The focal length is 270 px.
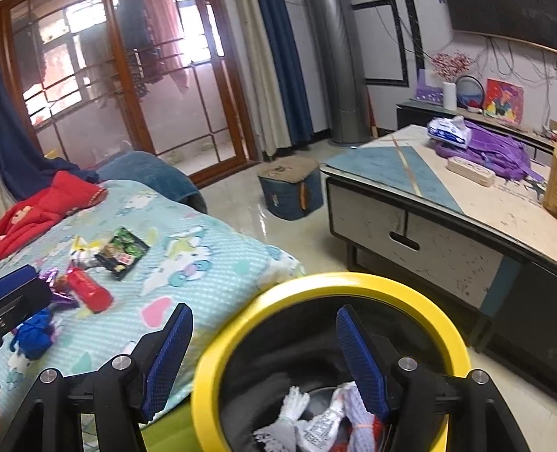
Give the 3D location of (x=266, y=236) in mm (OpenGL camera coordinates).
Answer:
(-59, -54, -1331)

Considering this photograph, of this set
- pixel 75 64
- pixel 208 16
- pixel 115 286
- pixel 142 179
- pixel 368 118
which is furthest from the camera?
pixel 368 118

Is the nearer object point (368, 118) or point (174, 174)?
point (174, 174)

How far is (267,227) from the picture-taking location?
1.41 meters

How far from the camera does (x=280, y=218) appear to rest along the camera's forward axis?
4.773 ft

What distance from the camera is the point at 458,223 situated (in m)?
0.53

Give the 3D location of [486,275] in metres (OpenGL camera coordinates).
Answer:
(0.513, -0.111, -0.506)

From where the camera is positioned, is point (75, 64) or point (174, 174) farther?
point (75, 64)

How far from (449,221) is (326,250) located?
65.7 cm

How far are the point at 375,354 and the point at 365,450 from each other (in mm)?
330

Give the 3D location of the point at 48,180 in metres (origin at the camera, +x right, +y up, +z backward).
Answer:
(-1.354, 0.301, -1.147)

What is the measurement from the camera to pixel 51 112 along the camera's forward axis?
122.8cm

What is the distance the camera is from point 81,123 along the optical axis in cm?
140.8

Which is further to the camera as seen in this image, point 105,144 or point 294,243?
point 105,144

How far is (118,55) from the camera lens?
4.393 ft

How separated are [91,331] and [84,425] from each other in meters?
0.10

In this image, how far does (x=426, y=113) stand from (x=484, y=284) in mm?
1372

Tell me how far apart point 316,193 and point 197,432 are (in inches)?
51.52

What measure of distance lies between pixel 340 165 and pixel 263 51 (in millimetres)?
1448

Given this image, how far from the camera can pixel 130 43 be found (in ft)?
4.60

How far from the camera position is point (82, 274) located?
27.5cm

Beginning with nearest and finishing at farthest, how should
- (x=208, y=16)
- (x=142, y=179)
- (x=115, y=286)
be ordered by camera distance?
(x=115, y=286), (x=142, y=179), (x=208, y=16)

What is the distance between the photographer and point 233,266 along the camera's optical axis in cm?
28.6
